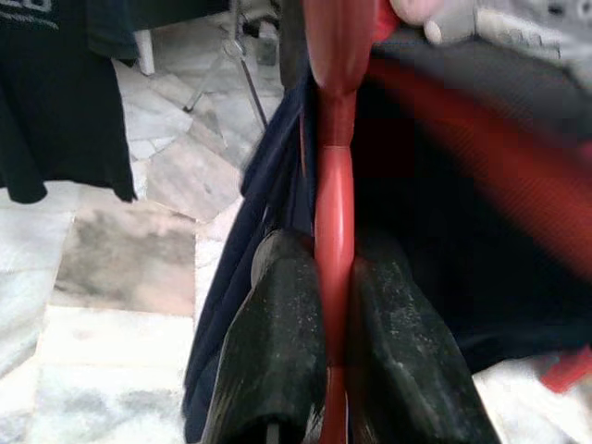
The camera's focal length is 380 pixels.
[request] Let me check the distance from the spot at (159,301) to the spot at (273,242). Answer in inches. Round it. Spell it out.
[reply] thirty-four inches
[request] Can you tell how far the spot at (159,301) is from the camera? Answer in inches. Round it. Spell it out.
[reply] thirty-four inches
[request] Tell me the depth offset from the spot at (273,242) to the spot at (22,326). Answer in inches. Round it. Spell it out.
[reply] twenty-seven inches
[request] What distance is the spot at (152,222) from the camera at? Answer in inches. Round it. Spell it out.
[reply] thirty-nine inches
